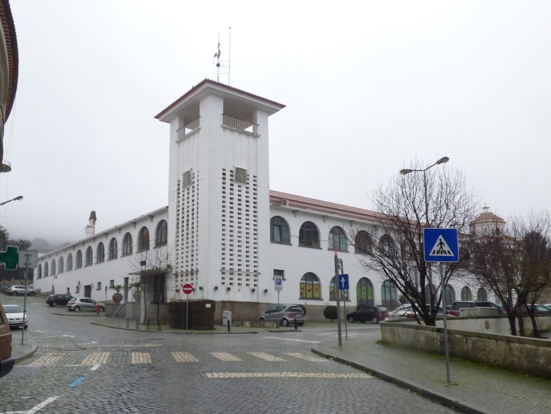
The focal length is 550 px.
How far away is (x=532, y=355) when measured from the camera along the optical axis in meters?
11.3

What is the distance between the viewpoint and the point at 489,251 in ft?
76.4

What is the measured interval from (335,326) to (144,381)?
27.1m

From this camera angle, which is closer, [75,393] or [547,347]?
[75,393]

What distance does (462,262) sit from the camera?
22.7 meters

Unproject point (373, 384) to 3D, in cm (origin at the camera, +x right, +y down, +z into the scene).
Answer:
(193, 350, 1084)

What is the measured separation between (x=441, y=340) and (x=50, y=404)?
33.6ft

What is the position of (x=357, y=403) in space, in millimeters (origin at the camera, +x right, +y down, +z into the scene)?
(1306, 3125, 8742)

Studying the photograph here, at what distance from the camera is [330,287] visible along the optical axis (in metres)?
47.4

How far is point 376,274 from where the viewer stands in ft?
167

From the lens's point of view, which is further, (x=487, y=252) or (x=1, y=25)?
(x=487, y=252)

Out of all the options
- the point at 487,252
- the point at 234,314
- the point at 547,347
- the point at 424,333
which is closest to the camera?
the point at 547,347

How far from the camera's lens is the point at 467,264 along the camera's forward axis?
2308 cm

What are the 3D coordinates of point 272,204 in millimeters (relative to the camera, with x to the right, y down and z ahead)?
(-281, -205, 44375)

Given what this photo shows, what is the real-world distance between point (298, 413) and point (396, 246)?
1506cm

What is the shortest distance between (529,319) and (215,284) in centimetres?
2002

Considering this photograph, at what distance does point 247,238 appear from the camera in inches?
1617

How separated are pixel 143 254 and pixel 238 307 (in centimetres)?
1334

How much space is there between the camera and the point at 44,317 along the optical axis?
126ft

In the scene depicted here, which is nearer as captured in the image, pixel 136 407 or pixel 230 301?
pixel 136 407

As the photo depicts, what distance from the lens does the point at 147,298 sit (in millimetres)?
42188

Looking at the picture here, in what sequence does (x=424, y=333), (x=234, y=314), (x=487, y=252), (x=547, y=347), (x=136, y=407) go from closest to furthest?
1. (x=136, y=407)
2. (x=547, y=347)
3. (x=424, y=333)
4. (x=487, y=252)
5. (x=234, y=314)

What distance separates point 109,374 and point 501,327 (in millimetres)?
21292
